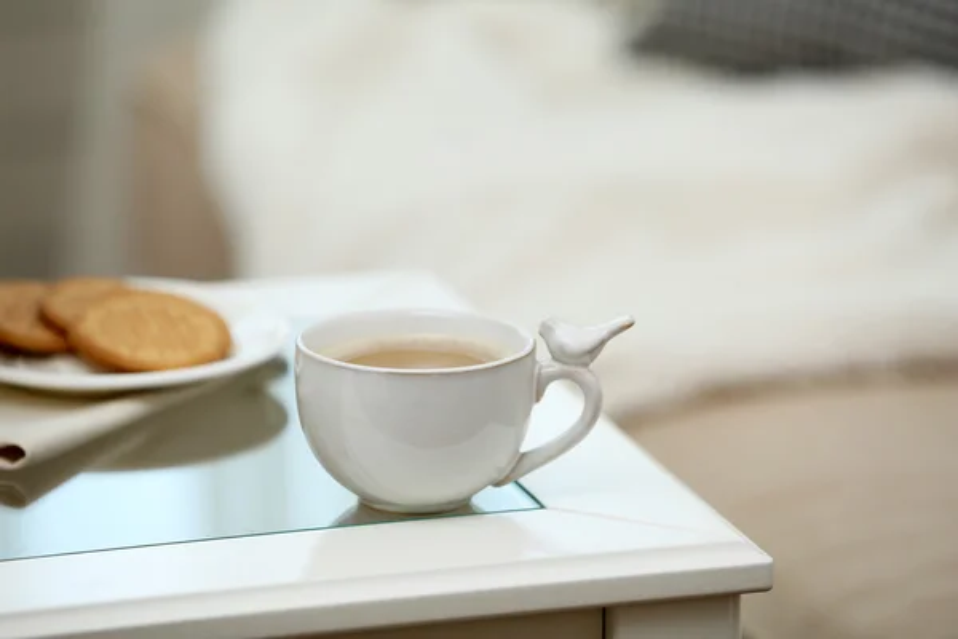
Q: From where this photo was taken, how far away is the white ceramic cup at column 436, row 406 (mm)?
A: Around 756 mm.
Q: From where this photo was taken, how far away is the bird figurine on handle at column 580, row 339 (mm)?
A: Around 786 mm.
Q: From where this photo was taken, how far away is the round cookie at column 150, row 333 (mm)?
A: Around 923 mm.
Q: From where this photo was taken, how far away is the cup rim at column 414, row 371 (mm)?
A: Around 754 mm.
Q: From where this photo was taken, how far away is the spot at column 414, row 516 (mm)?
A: Around 787 mm.
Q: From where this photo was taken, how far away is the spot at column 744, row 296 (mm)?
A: Around 1209 mm.
